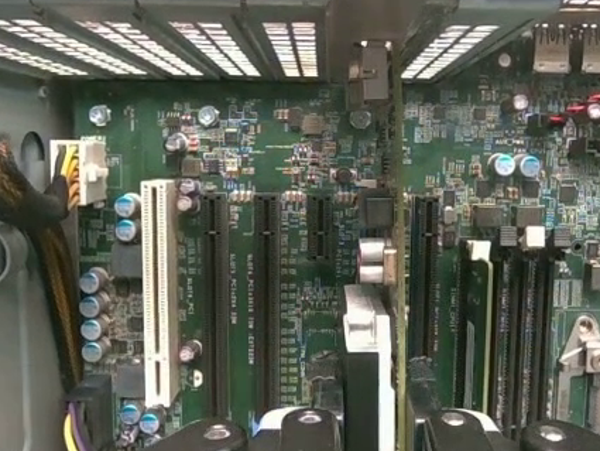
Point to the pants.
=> not in this picture
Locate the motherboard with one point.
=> column 254, row 143
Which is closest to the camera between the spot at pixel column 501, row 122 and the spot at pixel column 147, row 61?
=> the spot at pixel column 147, row 61
